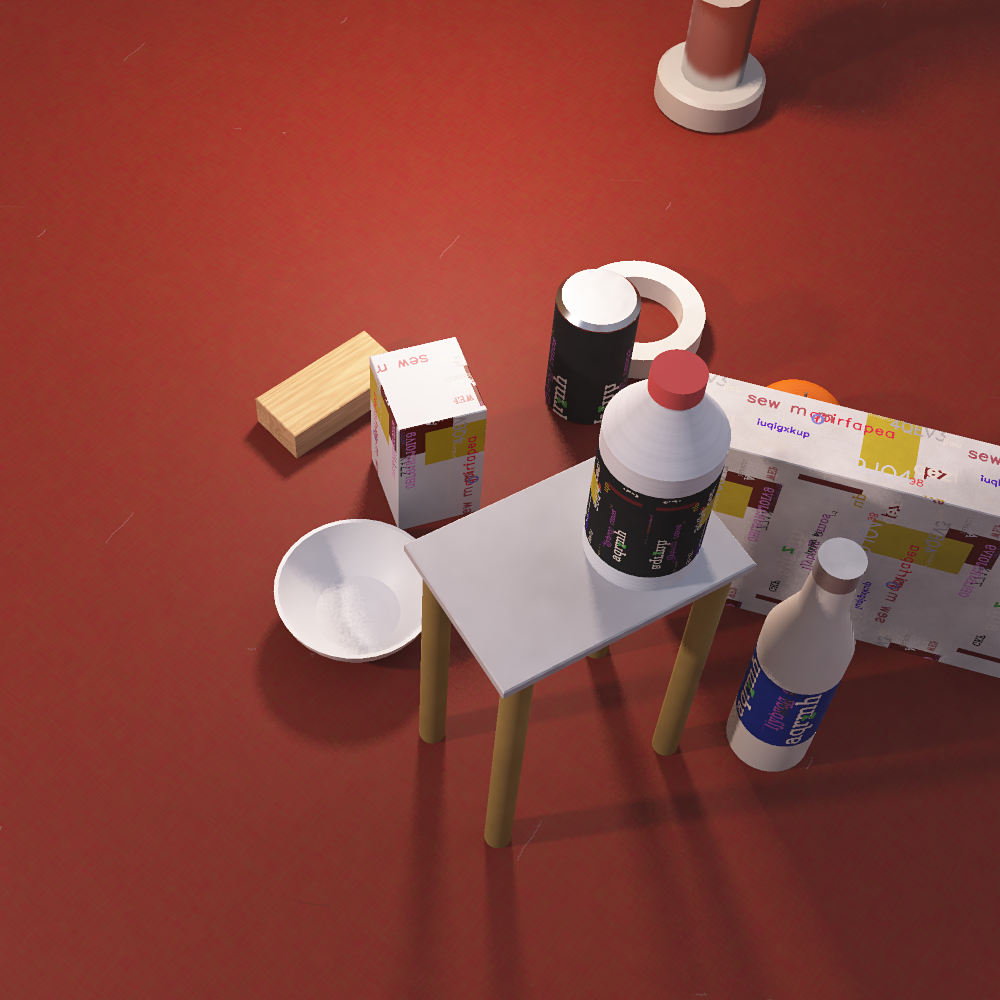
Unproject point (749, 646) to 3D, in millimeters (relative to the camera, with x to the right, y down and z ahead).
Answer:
(187, 110, 1151)

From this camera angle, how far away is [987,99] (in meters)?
1.531

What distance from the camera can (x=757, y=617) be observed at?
3.825ft

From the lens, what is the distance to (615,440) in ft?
2.657

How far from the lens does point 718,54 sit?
1.427 metres

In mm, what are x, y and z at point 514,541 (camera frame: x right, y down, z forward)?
(9, 24, 906)

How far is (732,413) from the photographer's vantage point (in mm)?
1041

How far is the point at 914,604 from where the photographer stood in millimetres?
1103

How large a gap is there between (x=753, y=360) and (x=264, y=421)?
0.417 m

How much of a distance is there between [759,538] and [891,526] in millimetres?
96

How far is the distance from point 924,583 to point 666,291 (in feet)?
1.245

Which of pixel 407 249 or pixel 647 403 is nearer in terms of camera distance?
pixel 647 403

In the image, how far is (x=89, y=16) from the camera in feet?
5.023

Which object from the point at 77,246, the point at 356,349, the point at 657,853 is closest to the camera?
the point at 657,853

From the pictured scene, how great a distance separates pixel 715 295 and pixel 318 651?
50.8 centimetres

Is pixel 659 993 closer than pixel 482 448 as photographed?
Yes

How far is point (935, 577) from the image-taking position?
1072 millimetres
